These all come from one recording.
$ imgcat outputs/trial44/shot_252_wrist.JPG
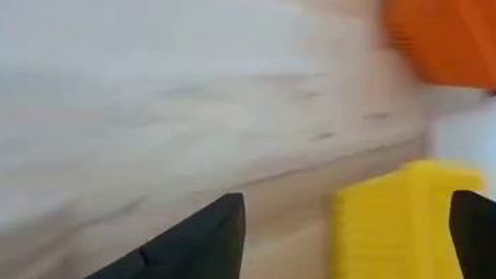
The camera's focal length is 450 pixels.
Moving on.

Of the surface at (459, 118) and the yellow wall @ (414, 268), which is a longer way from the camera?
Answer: the surface at (459, 118)
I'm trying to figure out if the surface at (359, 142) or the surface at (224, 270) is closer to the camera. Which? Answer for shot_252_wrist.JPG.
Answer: the surface at (224, 270)
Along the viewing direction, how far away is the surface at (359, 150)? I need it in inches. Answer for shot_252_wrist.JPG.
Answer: 11.7 inches
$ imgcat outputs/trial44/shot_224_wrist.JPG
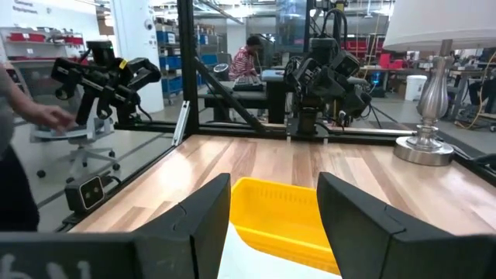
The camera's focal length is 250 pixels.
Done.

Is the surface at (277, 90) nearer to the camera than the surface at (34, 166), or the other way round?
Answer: the surface at (277, 90)
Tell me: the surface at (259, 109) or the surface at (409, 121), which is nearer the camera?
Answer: the surface at (259, 109)
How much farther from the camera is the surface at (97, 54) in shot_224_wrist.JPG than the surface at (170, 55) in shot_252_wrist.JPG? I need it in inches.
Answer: 16.2 inches
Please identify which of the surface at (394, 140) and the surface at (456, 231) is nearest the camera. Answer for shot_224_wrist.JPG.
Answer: the surface at (456, 231)
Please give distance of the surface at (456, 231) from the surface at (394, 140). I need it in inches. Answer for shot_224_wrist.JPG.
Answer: 16.1 inches
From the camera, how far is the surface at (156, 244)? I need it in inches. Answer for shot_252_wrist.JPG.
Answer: 3.1 inches
